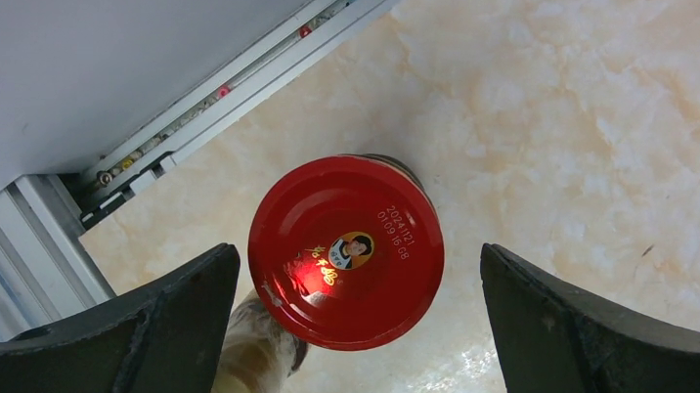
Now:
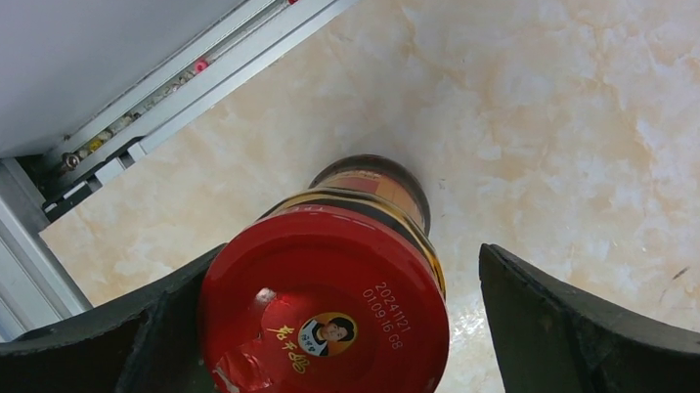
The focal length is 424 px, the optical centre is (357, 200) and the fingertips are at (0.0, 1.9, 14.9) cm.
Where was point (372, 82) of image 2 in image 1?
[375, 95]
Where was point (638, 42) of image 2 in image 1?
[591, 56]
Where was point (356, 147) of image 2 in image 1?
[362, 149]
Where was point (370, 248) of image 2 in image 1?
[382, 181]
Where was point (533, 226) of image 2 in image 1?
[517, 213]
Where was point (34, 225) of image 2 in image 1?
[73, 232]
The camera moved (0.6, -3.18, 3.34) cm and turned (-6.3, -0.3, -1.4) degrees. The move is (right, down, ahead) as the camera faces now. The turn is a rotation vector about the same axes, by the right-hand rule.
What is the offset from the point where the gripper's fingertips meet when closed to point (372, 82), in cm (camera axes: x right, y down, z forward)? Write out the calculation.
In image 1: (375, 95)
Lens distortion: small
With the camera's turn undone = (375, 95) rotated by (6.3, 0.3, 1.4) degrees = (381, 44)
Parallax in y = 44 - 82 = -38 px
Pixels from centre = 44 - 200 = -156 px
Depth = (focal length * move down - pixels from centre * move ahead) / parallax = (424 * (-3.18) - (-156) * 3.34) / (-38) = (-1348.32 - (-521.04)) / (-38) = -827.28 / (-38) = 21.8 cm
Right of the camera = (x - centre x) * depth / focal length = (372 - 357) * 21.8 / 424 = 0.8 cm
Down from the camera = (y - centre y) * depth / focal length = (82 - 200) * 21.8 / 424 = -6.1 cm
From the fingertips = (right, down, depth) - fingertips = (0.8, -6.1, 21.8) - (0.0, 1.9, 14.9) = (0.8, -8.0, 6.9) cm
Is that point where the fingertips would close? no
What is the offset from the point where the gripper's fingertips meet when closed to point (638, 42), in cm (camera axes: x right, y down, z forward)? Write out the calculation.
In image 1: (591, 56)
Lens distortion: small
With the camera's turn undone = (591, 56) rotated by (6.3, 0.3, 1.4) degrees = (609, 7)
Parallax in y = 7 - 42 = -35 px
Pixels from centre = 7 - 200 = -193 px
Depth = (focal length * move down - pixels from centre * move ahead) / parallax = (424 * (-3.18) - (-193) * 3.34) / (-35) = (-1348.32 - (-644.62)) / (-35) = -703.7 / (-35) = 20.1 cm
Right of the camera ~ 13.5 cm
Down from the camera ~ -7.6 cm
From the fingertips = (right, down, depth) - fingertips = (13.5, -7.6, 20.1) - (0.0, 1.9, 14.9) = (13.5, -9.5, 5.2) cm
Is that point where the fingertips would close? no
